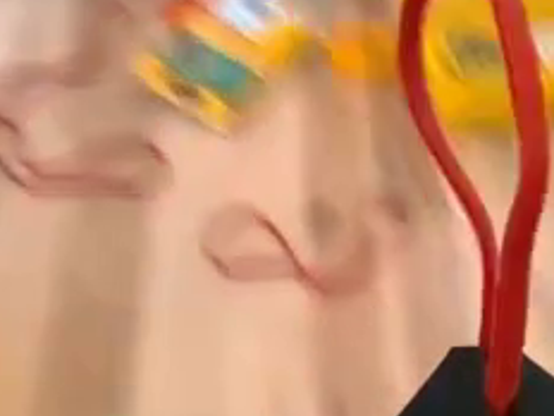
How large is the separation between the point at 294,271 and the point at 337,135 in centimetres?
10.8

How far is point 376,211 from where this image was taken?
17.55 inches

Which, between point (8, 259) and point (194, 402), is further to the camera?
point (8, 259)

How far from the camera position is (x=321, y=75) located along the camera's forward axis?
53.0 cm

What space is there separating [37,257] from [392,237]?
0.632ft

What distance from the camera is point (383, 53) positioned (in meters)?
0.535

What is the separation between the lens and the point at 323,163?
0.475 meters

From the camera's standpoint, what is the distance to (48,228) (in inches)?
17.97

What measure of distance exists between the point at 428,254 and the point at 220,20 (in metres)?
0.229

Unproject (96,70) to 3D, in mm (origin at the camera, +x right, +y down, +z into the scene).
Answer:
(-116, -91, 548)

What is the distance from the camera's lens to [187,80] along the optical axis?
0.510 metres

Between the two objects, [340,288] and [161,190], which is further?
[161,190]

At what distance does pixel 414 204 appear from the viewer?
0.448 meters

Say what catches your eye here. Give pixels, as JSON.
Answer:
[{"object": "red rubber band", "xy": [478, 123]}]

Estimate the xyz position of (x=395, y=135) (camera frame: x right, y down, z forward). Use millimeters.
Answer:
(76, -46, 487)

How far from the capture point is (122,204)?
46.5cm

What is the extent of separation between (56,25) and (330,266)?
0.950 ft

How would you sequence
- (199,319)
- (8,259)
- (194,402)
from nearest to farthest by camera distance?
(194,402) → (199,319) → (8,259)
